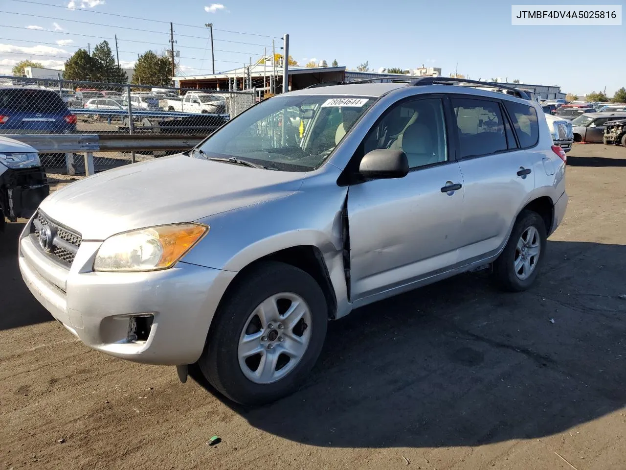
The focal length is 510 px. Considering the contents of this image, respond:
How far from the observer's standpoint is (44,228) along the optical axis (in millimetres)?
3088

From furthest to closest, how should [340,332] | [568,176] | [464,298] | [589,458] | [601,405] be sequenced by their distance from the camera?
[568,176], [464,298], [340,332], [601,405], [589,458]

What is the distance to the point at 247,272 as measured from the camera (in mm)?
2807

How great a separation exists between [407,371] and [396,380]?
15 centimetres

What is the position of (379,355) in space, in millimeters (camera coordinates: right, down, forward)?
(471, 857, 3637)

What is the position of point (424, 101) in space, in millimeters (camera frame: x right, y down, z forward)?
(851, -1023, 3910)

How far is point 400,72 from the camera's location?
59.7 metres

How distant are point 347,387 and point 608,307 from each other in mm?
2886

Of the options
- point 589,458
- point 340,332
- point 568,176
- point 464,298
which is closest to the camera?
point 589,458

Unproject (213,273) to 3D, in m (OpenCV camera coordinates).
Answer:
(-0.50, 0.20, 2.58)

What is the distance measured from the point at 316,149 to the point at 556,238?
16.2ft

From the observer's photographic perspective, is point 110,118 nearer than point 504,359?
No

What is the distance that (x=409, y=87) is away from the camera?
3824 mm

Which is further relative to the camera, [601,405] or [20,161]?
[20,161]

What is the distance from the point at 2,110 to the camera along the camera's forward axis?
9281 mm

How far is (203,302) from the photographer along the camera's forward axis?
2.57 m

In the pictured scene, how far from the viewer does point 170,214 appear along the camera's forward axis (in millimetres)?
2682

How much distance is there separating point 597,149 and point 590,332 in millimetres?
19245

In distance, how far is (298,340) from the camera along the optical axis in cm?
307

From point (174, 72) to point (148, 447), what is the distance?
62.8m

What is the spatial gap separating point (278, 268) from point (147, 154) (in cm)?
1076

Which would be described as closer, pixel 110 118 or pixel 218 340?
pixel 218 340

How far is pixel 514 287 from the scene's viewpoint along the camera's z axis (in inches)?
190
